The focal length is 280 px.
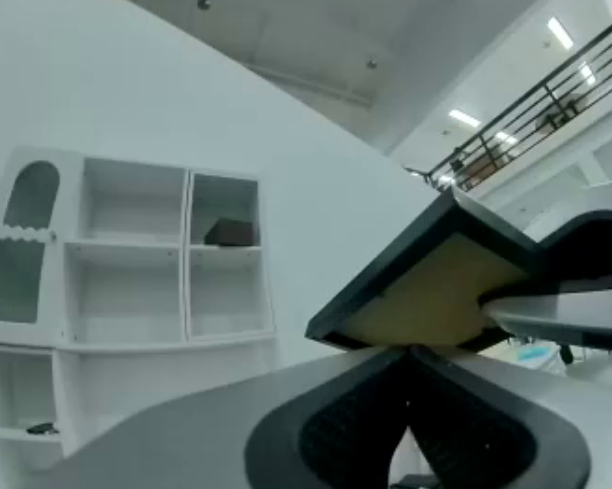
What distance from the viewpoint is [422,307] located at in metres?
0.153

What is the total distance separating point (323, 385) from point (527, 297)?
11.7cm

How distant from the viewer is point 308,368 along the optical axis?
0.296ft

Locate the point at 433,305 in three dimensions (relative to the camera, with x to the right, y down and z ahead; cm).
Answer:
(7.1, 3.7, 15.0)

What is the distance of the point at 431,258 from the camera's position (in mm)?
119

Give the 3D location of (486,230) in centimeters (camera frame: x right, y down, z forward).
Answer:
(7.4, -0.5, 10.1)

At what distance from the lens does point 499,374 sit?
0.071 meters

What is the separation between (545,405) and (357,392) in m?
0.052

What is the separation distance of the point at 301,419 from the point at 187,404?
2.9cm

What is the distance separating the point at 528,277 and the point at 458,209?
69mm

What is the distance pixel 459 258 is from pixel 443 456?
82mm

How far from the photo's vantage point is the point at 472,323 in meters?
0.163

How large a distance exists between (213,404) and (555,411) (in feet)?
0.275

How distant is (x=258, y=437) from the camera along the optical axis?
57 mm

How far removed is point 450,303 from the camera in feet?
0.481

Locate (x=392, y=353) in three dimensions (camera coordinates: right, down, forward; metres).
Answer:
(0.030, 0.041, 0.099)

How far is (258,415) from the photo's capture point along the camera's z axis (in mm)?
64

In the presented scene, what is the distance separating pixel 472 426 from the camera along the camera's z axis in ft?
0.217
